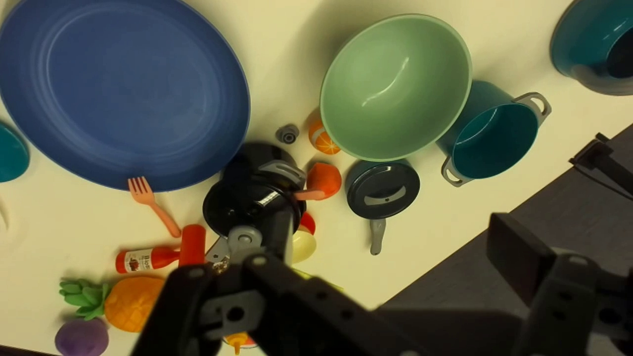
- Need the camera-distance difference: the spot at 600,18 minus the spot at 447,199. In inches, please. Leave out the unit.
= -9.1
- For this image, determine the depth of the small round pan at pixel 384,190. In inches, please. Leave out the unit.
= 21.4
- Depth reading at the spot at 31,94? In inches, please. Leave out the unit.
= 15.4
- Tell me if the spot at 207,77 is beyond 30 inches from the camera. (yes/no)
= no
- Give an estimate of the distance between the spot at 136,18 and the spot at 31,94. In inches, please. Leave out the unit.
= 5.8
